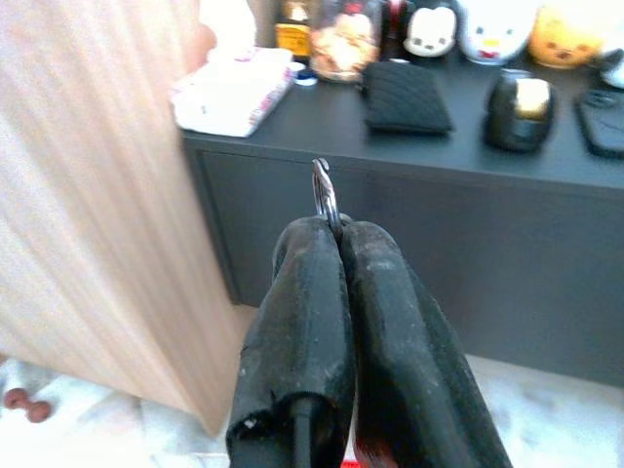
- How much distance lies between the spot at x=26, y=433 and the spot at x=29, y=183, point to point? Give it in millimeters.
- It's about 729 millimeters.
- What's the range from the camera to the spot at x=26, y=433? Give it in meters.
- Roughly 0.808 meters.
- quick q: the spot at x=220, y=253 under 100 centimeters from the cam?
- Yes.
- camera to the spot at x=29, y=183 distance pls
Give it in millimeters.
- 343 millimeters or so.
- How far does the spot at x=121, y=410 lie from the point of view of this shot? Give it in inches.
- It's about 32.6 inches away.
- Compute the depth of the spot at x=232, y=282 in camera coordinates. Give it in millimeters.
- Roughly 661 millimeters.
